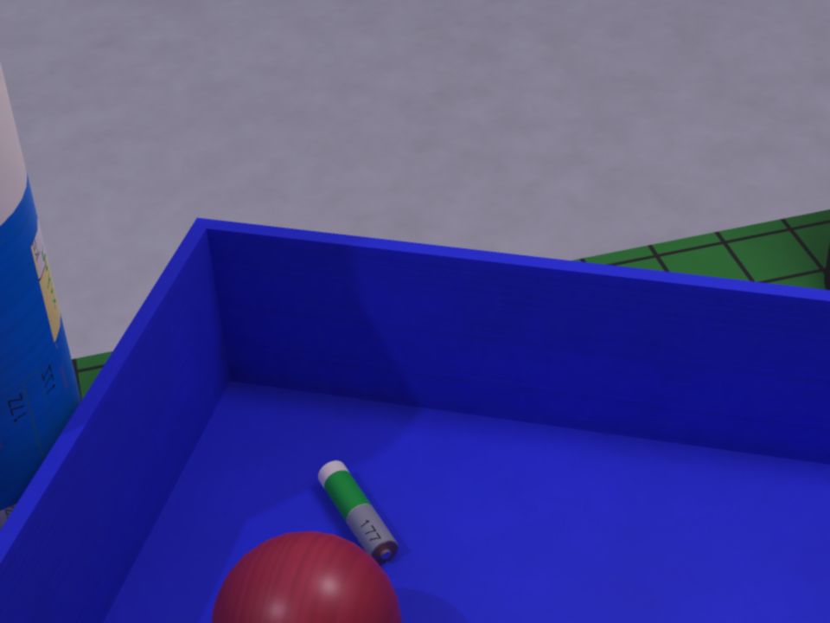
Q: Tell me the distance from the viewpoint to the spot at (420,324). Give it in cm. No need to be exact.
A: approximately 56 cm
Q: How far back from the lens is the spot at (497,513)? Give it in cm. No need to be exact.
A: approximately 54 cm
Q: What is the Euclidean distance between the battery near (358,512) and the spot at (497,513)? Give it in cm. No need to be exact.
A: approximately 5 cm
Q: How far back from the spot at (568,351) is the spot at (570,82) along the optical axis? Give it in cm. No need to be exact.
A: approximately 153 cm
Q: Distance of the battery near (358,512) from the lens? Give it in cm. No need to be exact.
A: approximately 52 cm
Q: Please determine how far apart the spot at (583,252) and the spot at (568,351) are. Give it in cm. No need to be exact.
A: approximately 124 cm
